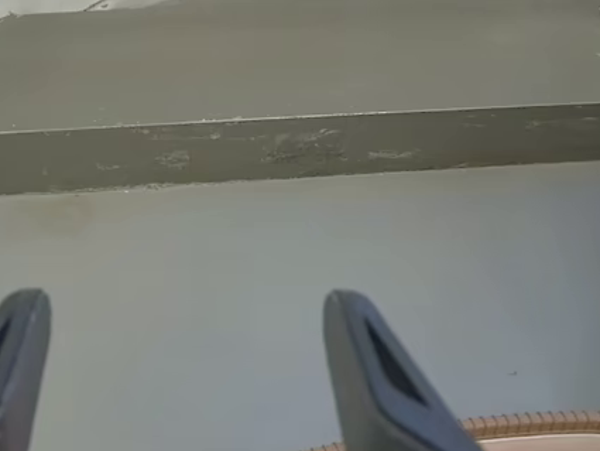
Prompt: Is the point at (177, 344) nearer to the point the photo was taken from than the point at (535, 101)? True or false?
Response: True.

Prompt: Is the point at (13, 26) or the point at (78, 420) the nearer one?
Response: The point at (78, 420).

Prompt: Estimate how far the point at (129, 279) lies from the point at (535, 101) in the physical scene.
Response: 44.0 cm.

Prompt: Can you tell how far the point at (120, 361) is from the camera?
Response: 54.1 cm.

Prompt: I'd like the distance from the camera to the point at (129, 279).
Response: 60.6 cm.

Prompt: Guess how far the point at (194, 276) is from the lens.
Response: 61.7 cm.

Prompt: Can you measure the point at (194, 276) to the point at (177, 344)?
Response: 7.7 cm.

